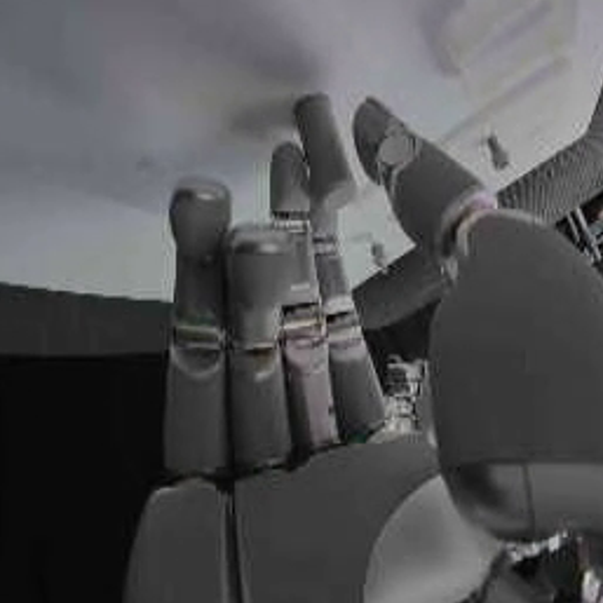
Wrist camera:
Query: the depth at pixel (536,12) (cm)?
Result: 9.7
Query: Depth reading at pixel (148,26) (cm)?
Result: 8.0
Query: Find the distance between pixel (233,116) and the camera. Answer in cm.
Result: 12.1
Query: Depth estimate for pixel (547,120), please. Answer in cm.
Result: 18.3
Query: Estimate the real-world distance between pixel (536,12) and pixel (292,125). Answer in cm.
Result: 13.4
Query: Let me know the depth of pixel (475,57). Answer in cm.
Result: 12.2
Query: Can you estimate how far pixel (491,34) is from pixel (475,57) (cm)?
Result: 1.4
